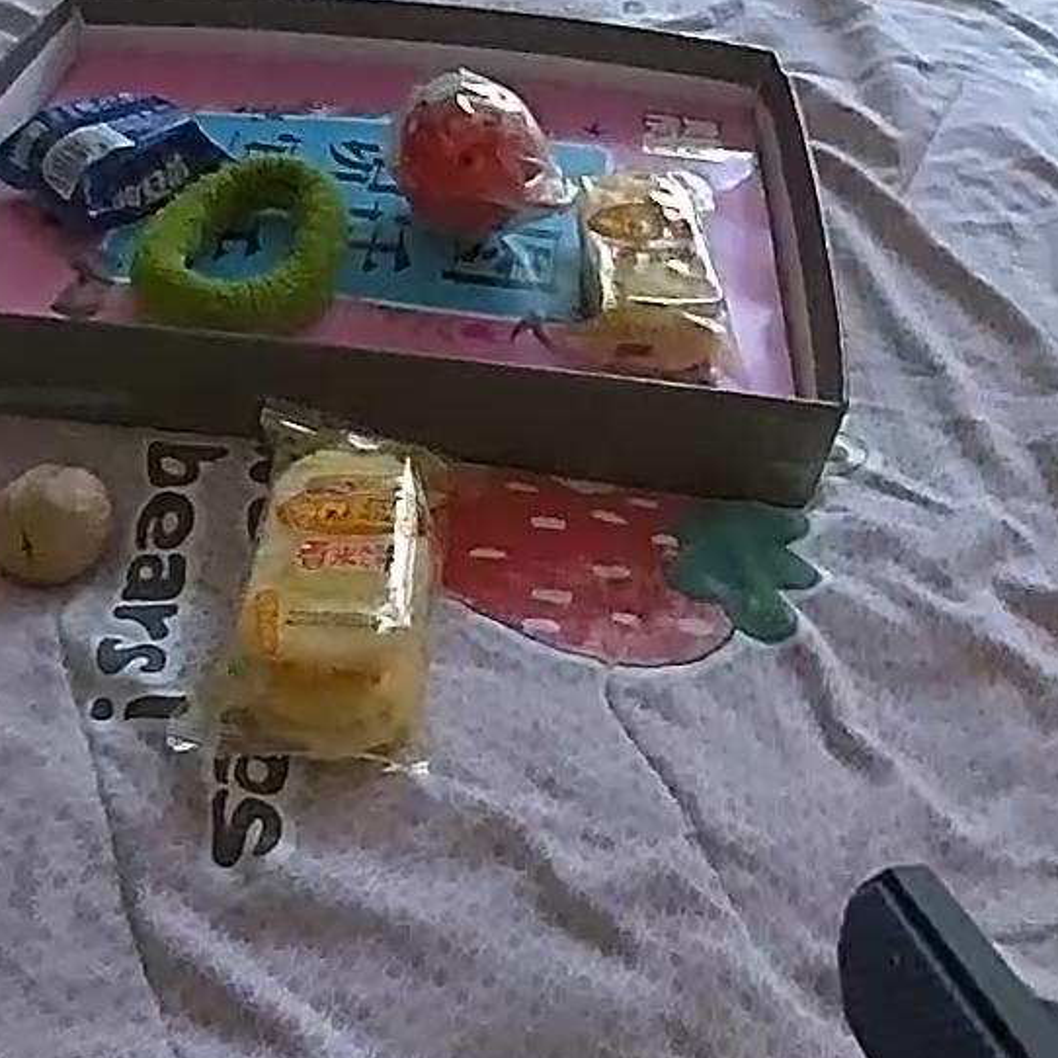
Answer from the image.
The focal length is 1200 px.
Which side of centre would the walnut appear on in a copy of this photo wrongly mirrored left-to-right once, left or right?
right
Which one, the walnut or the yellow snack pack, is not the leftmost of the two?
the yellow snack pack
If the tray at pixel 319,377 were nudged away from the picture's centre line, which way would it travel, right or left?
left
